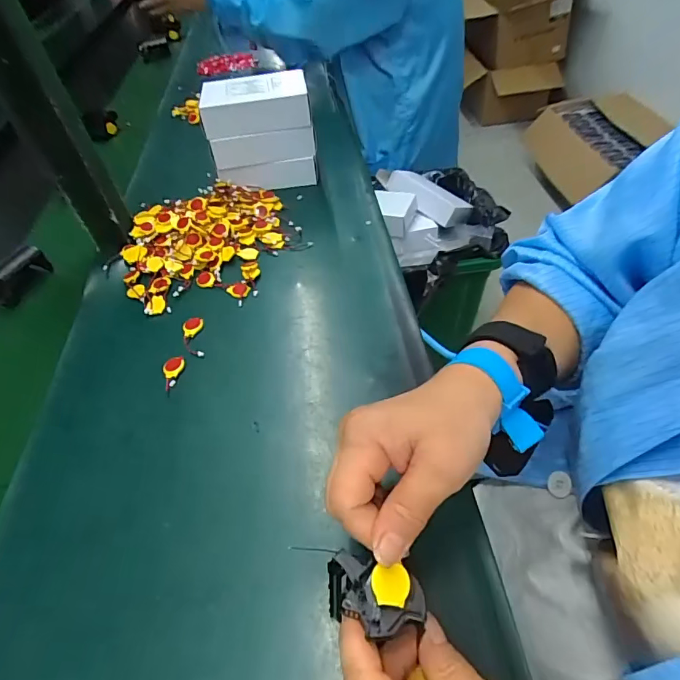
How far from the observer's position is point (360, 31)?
85.0 centimetres

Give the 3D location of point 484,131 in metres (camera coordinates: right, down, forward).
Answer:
(0.746, -1.085, 2.304)

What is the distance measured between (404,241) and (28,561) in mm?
658

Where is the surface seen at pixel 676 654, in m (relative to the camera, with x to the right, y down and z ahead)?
(0.148, 0.138, 0.202)

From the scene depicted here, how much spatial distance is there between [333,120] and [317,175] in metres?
0.187

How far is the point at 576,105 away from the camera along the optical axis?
1.784 meters

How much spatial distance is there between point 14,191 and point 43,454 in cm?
70.4

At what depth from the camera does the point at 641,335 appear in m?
0.249

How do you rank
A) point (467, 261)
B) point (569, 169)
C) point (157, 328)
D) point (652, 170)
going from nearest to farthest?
point (652, 170)
point (157, 328)
point (467, 261)
point (569, 169)

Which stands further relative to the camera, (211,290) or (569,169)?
(569,169)

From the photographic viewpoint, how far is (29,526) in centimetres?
33.1

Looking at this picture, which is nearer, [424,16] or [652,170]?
[652,170]

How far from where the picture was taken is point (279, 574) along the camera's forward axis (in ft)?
0.980

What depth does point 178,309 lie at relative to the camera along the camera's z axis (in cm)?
47.5

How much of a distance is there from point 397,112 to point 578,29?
171.5 cm

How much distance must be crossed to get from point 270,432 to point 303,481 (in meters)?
0.052

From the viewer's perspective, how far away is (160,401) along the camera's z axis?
398mm

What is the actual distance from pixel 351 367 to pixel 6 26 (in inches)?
16.87

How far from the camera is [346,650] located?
0.210 meters

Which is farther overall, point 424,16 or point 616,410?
point 424,16

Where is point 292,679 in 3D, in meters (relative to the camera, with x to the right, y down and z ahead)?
(-0.028, 0.198, 0.263)

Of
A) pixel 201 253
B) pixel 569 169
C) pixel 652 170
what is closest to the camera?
pixel 652 170

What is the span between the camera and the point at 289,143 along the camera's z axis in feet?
1.932
